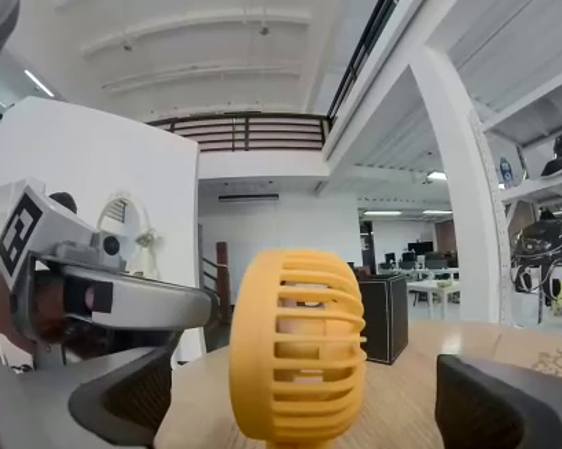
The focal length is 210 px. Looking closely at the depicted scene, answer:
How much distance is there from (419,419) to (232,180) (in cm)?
369.8

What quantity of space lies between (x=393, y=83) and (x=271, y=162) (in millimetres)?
2295

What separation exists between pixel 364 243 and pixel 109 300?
18.422 feet

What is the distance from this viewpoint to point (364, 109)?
2.158m

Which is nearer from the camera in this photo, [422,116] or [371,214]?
[422,116]

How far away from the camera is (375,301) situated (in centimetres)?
24.8

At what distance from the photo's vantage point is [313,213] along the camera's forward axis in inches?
182.32

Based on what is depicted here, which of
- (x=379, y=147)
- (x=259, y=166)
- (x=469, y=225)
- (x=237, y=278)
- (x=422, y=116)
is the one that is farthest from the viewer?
(x=237, y=278)

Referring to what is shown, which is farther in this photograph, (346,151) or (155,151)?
(346,151)

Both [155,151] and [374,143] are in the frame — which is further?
[374,143]

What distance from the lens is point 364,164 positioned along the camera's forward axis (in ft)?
11.960

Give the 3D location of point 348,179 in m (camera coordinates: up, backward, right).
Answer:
(0.958, -4.162, 1.367)

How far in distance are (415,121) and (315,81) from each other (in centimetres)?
290.5

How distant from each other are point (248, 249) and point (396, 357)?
4.226m

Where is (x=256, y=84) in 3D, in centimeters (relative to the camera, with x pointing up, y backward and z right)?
(409.3, -564.3, -74.9)

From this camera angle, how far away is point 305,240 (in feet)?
14.666

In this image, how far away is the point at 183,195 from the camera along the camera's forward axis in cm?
179.1

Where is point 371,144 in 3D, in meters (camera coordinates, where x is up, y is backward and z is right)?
(1.124, -2.671, 1.216)

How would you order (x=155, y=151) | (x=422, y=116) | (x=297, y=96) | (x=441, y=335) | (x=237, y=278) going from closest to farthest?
(x=441, y=335) < (x=155, y=151) < (x=422, y=116) < (x=237, y=278) < (x=297, y=96)

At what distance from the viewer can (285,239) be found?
14.598 ft

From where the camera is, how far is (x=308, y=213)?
4.623m

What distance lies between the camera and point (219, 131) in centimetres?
372.0

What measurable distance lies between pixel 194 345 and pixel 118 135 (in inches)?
88.02
